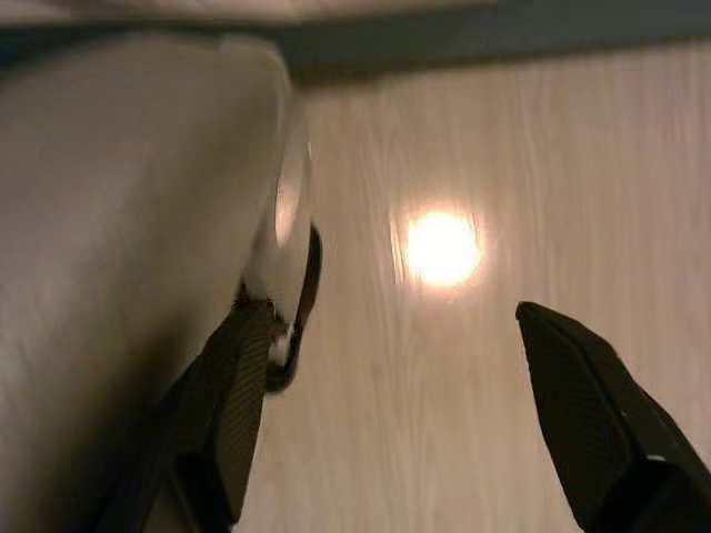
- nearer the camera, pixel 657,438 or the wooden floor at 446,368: pixel 657,438
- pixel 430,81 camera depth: 18.9 inches
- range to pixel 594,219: 20.8 inches
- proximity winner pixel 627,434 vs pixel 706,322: pixel 627,434
